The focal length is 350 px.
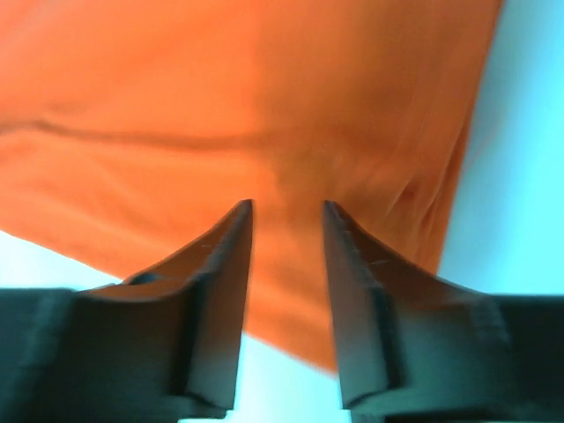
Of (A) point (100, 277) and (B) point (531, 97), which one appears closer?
(B) point (531, 97)

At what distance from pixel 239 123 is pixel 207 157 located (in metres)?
0.029

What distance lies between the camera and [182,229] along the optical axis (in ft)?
0.719

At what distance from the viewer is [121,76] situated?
0.213m

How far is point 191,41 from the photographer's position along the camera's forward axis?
0.631ft

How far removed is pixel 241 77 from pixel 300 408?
0.681 ft

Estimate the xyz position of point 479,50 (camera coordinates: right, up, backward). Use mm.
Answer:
(78, 65, -130)

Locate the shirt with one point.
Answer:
[221,87]

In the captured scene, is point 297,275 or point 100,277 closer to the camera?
point 297,275

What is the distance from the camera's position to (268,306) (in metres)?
0.201

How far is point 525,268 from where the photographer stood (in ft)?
0.455

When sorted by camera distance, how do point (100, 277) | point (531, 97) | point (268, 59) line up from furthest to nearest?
point (100, 277) > point (268, 59) > point (531, 97)

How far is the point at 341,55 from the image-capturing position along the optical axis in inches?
6.47

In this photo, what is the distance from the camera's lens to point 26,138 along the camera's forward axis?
10.54 inches

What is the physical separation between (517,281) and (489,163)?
0.171 feet

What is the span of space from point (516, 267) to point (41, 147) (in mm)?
327

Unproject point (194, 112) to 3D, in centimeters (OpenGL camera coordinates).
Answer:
(-5.4, 6.1, -20.0)

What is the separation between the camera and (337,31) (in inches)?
6.30
